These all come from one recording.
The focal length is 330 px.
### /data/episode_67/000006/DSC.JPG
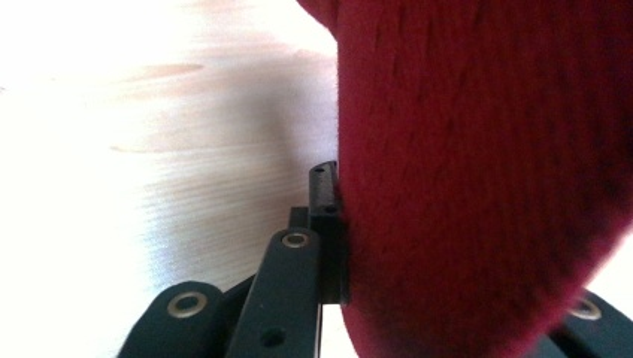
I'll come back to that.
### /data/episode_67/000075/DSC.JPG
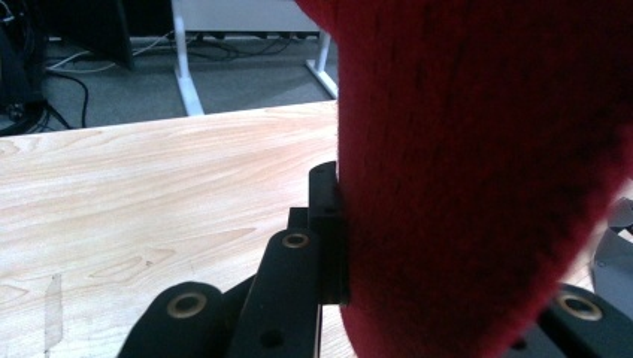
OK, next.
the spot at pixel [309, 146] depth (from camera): 41.3 centimetres
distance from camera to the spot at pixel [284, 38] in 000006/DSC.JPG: 23.4 centimetres
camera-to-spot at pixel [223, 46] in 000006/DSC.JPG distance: 21.0 centimetres
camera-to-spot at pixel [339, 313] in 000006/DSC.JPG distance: 13.1 centimetres
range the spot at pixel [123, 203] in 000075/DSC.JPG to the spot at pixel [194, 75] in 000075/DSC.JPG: 154.4 centimetres
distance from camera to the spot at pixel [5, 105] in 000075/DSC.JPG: 116.1 centimetres
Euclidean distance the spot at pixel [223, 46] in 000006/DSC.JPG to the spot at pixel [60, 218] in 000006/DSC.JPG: 13.8 centimetres
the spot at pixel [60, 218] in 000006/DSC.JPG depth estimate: 12.4 centimetres
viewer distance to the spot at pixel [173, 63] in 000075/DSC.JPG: 171.1 centimetres
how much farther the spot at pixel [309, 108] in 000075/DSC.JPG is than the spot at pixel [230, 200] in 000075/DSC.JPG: 15.4 centimetres
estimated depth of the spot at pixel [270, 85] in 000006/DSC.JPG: 20.0 centimetres
